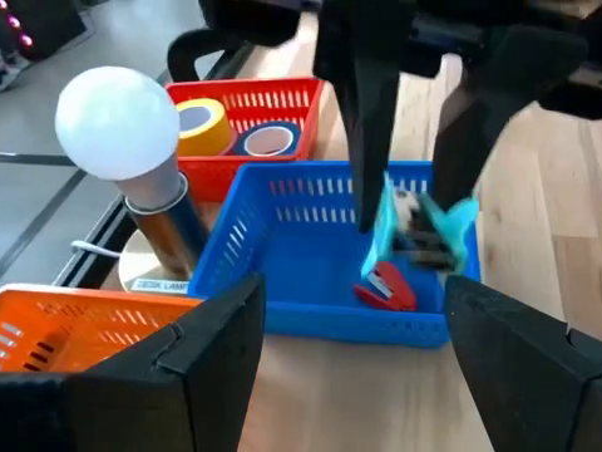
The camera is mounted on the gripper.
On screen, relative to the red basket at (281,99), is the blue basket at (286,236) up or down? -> down
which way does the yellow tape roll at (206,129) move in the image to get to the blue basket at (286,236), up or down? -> down
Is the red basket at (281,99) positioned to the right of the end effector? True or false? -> False
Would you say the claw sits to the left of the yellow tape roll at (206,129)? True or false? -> False
